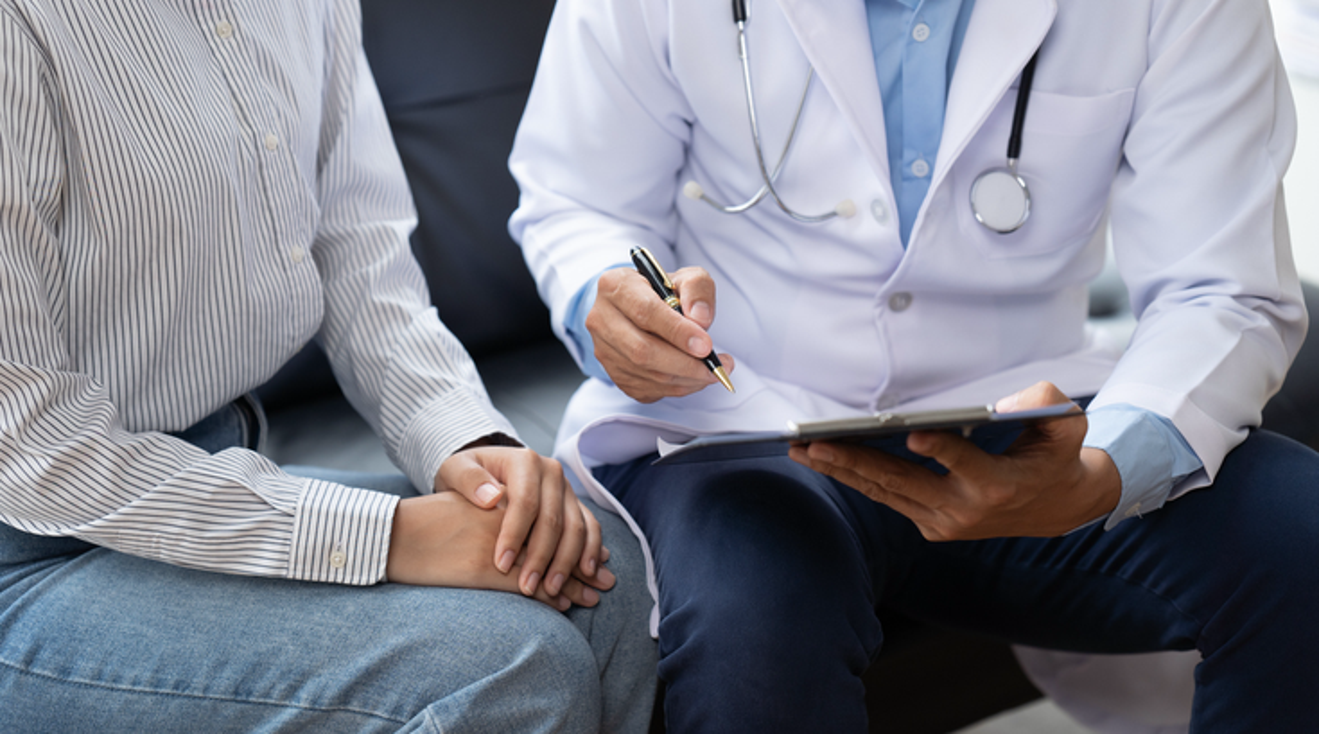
Measured in 3D, the distance from the spot at pixel (85, 90) to the black pen at (673, 302) is 38.5 cm.
Of the spot at pixel (907, 289) and the spot at pixel (85, 90), the lower depth value goes to the spot at pixel (85, 90).
The distance between the lens and the black pen at (673, 302) is 91.2 cm.
The segment joining the spot at pixel (1176, 411) and the spot at pixel (907, 289) has a length of 21.0 cm.
The depth of the spot at pixel (1176, 411) is 91.7 cm.
In this image, the depth of the spot at pixel (1199, 627) is roughly 92.2 cm.
